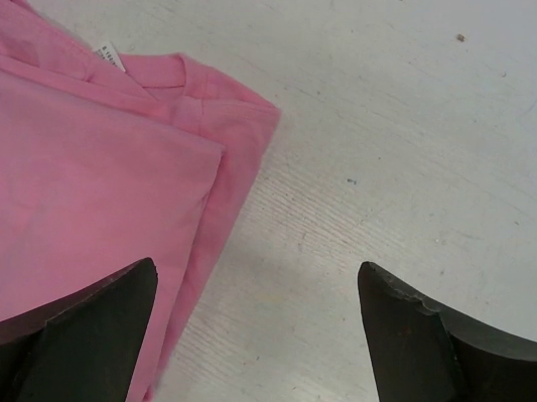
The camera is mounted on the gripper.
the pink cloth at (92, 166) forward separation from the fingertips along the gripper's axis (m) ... 0.118
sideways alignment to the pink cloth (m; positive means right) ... -0.117
